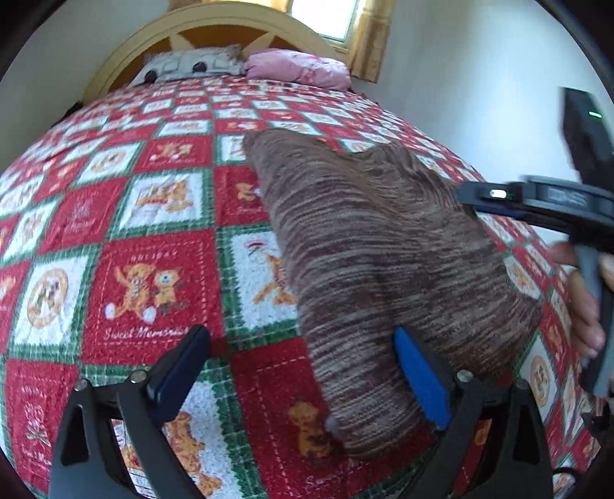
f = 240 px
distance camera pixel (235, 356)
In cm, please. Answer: 11.3 cm.
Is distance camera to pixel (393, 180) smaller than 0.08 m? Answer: Nope.
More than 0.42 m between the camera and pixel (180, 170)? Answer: Nope.
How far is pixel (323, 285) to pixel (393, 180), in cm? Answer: 15.2 cm.
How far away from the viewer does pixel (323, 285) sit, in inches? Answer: 4.5 in.
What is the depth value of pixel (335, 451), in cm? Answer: 8.8 cm.
